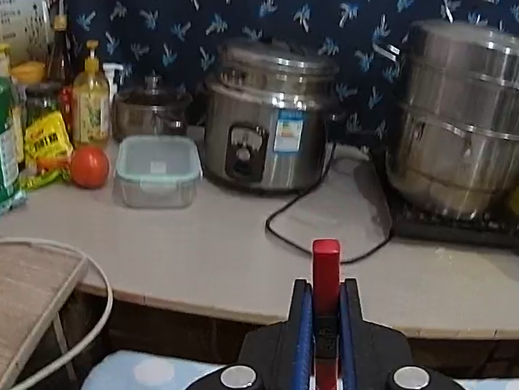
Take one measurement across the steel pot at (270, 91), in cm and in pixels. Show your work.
True size ≈ 22.1 cm
Edges: (207, 112), (329, 120)
Size in pixels = √((329 - 207)² + (120 - 112)²) = 122 px
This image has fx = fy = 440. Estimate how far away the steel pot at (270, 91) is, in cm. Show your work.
Distance from the camera = focal length · true size / size in pixels = 440 · 22.1 / 122 = 79.7 cm
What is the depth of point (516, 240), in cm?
75.1
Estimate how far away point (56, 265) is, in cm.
47.0
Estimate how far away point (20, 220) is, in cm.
57.6
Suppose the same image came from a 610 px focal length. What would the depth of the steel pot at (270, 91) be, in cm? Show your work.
Distance from the camera = focal length · true size / size in pixels = 610 · 22.1 / 122 = 110.5 cm
